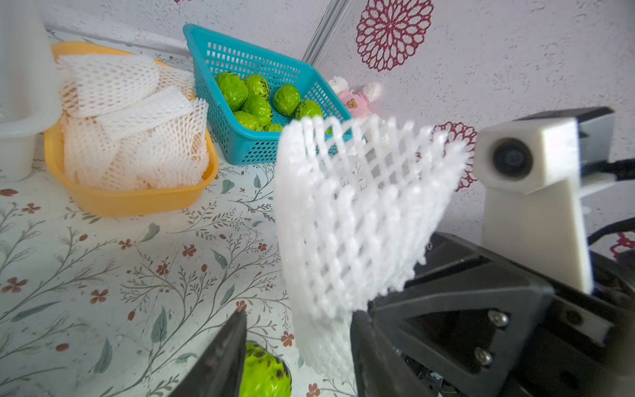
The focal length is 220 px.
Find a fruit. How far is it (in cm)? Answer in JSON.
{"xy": [287, 98], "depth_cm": 54.0}
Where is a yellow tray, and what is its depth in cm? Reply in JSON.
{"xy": [104, 203], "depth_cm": 22.8}
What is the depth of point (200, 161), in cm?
29.7
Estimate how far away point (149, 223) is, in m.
0.281
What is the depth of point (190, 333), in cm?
24.3
